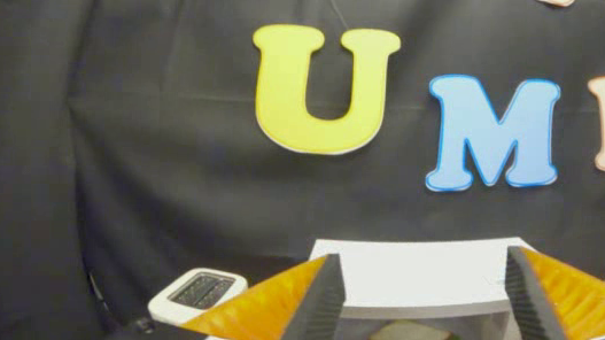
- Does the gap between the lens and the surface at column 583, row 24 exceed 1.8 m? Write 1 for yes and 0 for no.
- 0
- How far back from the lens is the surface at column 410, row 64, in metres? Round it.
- ~0.83 m
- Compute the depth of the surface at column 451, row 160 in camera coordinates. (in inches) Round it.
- ~33 in
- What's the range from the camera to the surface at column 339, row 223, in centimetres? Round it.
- ~86 cm
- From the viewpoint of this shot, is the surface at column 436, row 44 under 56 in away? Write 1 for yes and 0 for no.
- 1
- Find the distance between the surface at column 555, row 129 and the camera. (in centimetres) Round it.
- ~79 cm
